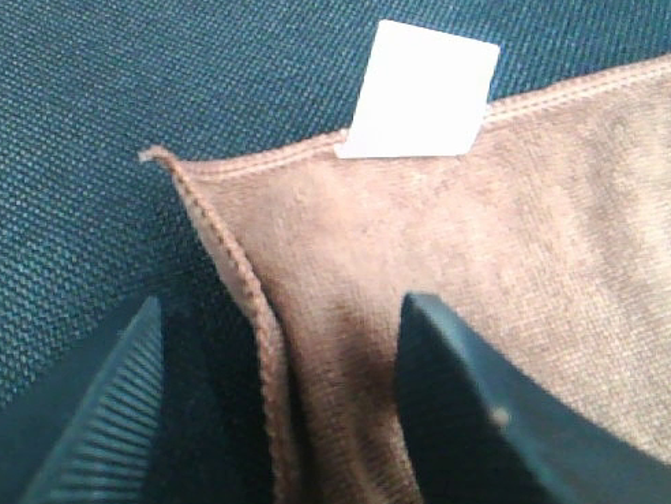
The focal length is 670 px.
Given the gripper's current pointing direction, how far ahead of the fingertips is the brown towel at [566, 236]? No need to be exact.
Approximately 3 cm.

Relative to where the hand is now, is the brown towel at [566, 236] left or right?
right

